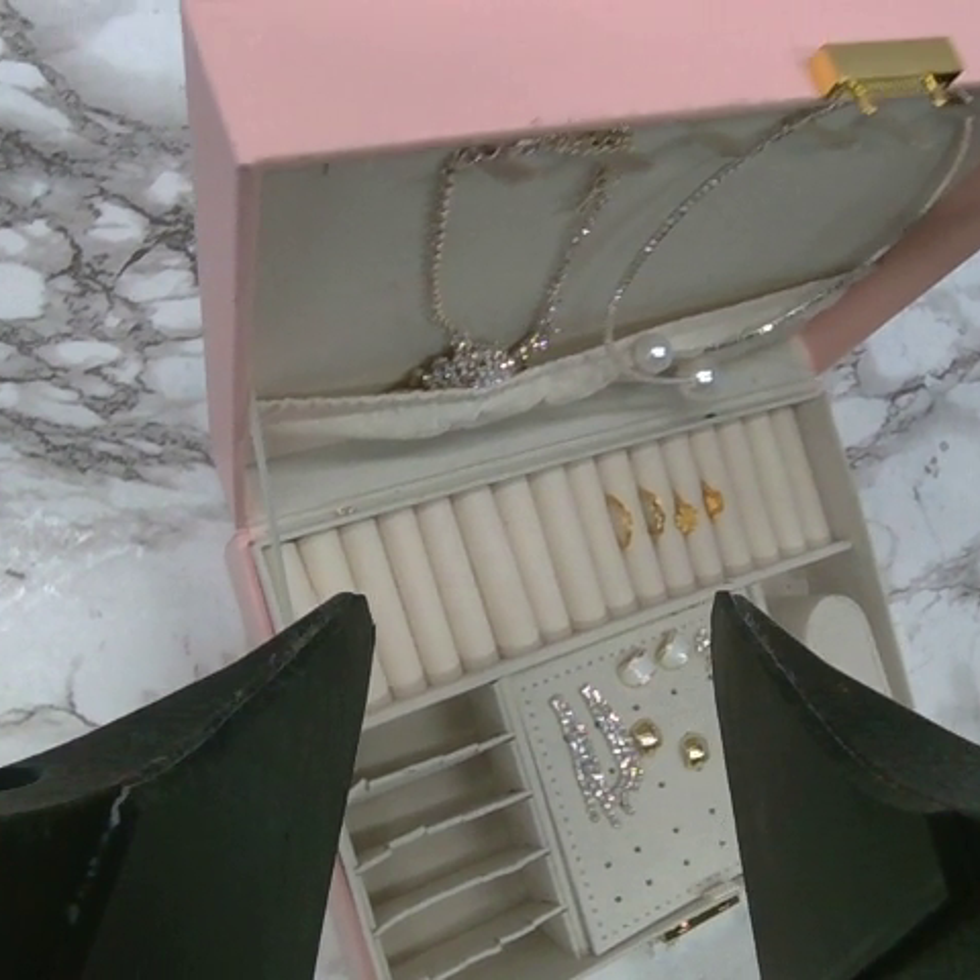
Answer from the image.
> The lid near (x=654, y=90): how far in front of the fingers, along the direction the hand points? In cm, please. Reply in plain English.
The lid near (x=654, y=90): 5.6 cm.
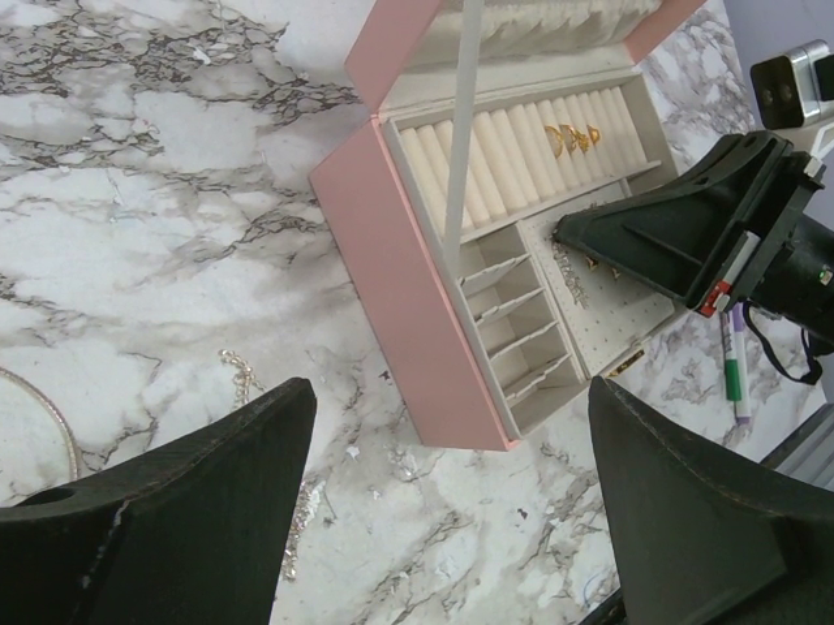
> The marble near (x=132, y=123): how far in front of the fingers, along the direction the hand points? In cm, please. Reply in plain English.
The marble near (x=132, y=123): 16.2 cm.
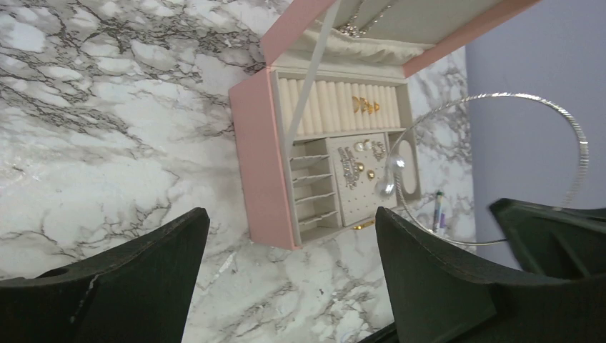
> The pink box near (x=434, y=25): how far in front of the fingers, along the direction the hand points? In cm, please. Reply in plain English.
The pink box near (x=434, y=25): 25.2 cm.
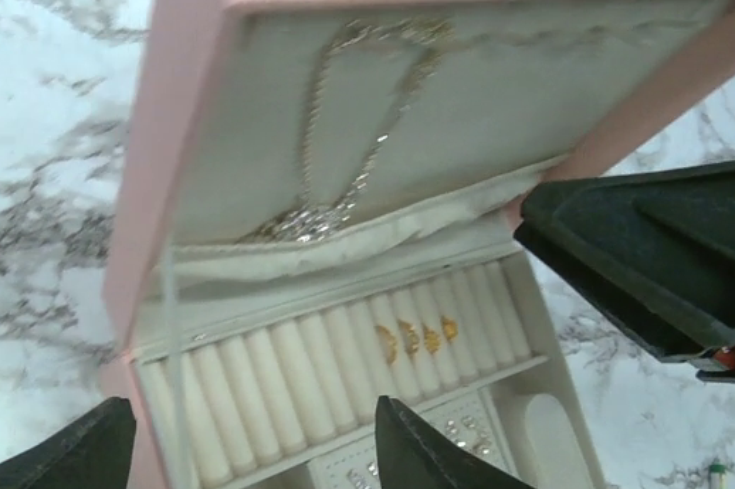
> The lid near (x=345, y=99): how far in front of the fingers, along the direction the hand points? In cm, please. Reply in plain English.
The lid near (x=345, y=99): 8.3 cm.
